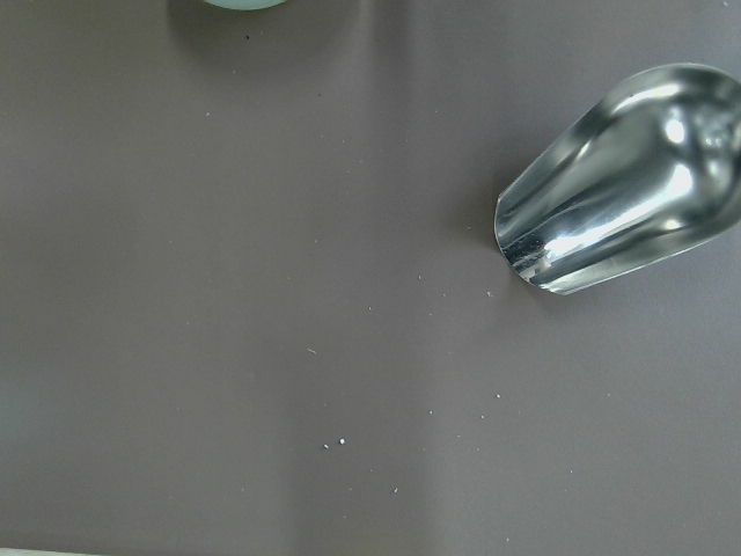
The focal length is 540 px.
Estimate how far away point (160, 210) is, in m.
0.365
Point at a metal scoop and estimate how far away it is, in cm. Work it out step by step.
Location: (637, 185)
Endpoints: (596, 104), (655, 261)
Apparent size = √((655 − 596)² + (261 − 104)²) = 168 px
Actual size ≈ 9.3 cm
Distance from the camera = focal length × actual size / apparent size = 540 × 9.3 / 168 = 29.9 cm
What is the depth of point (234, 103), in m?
0.361
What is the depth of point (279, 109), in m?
0.356
